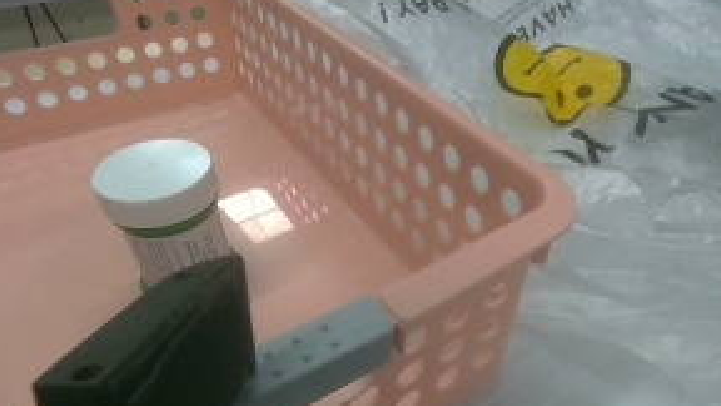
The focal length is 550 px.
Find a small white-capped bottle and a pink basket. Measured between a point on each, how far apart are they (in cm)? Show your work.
Small white-capped bottle: at (156, 186), depth ≈ 18.6 cm
Pink basket: at (389, 204), depth ≈ 23.3 cm
Offset across the image ≈ 7.6 cm
Depth offset = 23.3 - 18.6 = 4.7 cm
Distance = √(offset across the image² + depth offset²) = √(7.6² + 4.7²) = 8.9 cm
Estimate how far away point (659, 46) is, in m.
0.421
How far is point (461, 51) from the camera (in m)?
0.373
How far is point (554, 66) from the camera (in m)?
0.354
